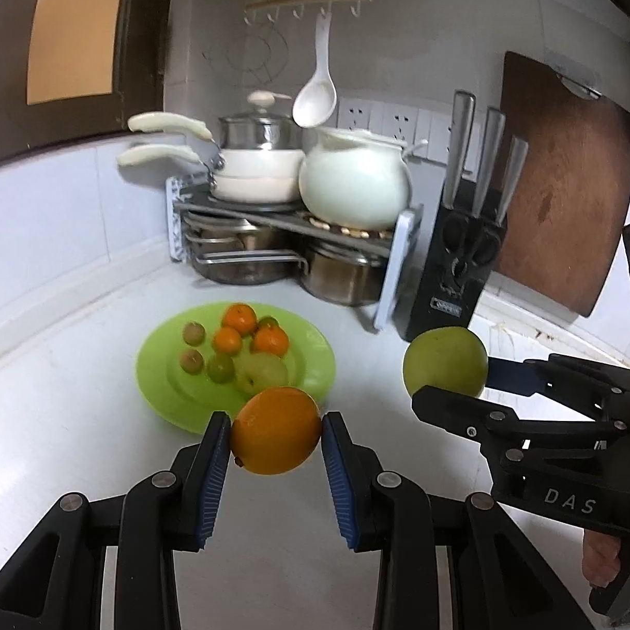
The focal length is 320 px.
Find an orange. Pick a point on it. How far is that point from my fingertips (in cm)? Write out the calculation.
Where the fingertips would meet: at (275, 419), depth ≈ 13.1 cm
Orange: at (274, 432), depth ≈ 10.9 cm
Forward = object depth - fingertip depth = 10.9 - 13.1 = -2.2 cm
Right of the fingertips ≈ 0.0 cm
Down from the fingertips ≈ -0.1 cm
Straight-line distance = sqrt(forward^2 + right^2 + down^2) = sqrt((-2.2)^2 + 0.0^2 + (-0.1)^2) = 2.2 cm
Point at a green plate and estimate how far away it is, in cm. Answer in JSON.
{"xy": [185, 400], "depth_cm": 30.1}
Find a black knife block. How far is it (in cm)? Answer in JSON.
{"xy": [464, 248], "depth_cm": 30.7}
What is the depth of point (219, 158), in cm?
43.9
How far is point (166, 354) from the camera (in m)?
0.35
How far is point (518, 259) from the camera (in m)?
0.40
